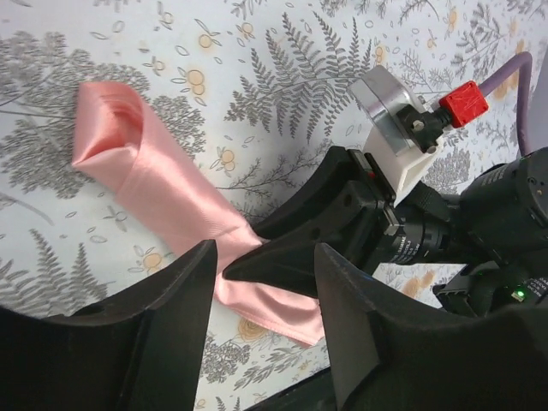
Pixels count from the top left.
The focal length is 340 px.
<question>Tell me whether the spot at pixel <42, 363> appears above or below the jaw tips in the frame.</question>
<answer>In the frame, the spot at pixel <42, 363> is below the jaw tips.</answer>
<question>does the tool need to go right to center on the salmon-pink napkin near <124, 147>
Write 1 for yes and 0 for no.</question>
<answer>0</answer>
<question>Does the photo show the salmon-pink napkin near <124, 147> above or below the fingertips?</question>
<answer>In the photo, the salmon-pink napkin near <124, 147> is above the fingertips.</answer>
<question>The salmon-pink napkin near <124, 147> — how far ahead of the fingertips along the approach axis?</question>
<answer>6.5cm or so.</answer>
